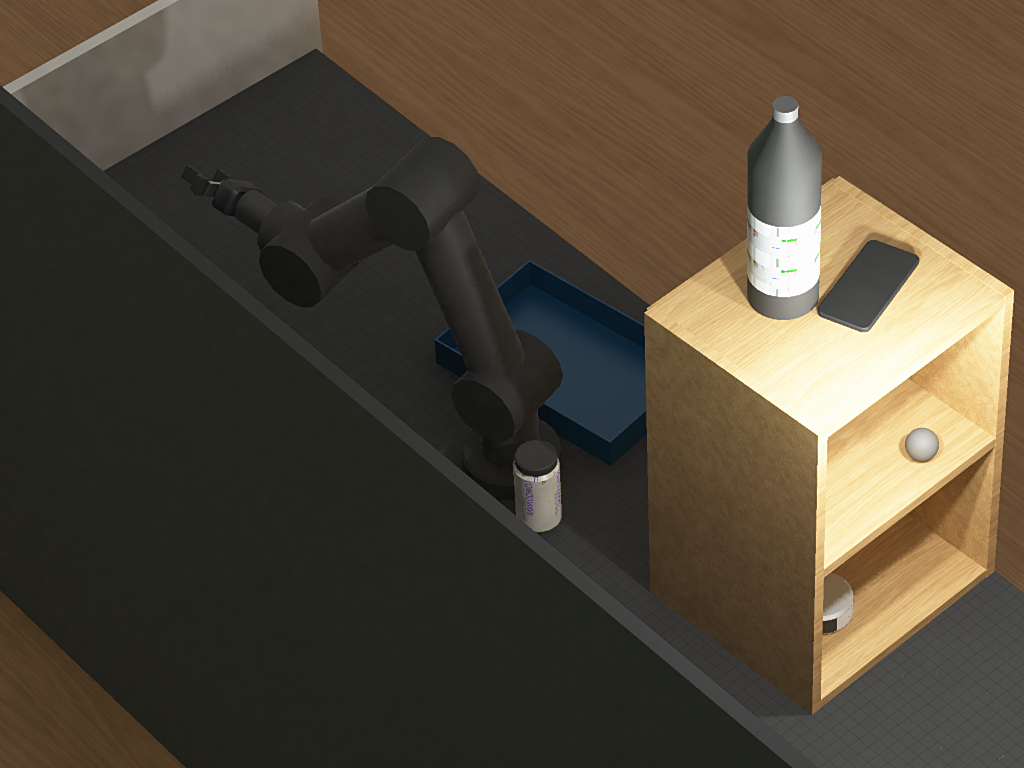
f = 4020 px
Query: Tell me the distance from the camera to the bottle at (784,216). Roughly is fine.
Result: 4.8 m
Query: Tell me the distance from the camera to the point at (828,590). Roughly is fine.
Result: 5.2 m
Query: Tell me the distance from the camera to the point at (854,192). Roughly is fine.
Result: 5.0 m
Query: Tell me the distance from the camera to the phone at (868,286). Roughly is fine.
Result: 4.9 m
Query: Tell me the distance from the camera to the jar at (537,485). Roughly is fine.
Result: 5.3 m
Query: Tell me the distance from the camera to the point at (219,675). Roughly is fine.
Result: 5.6 m
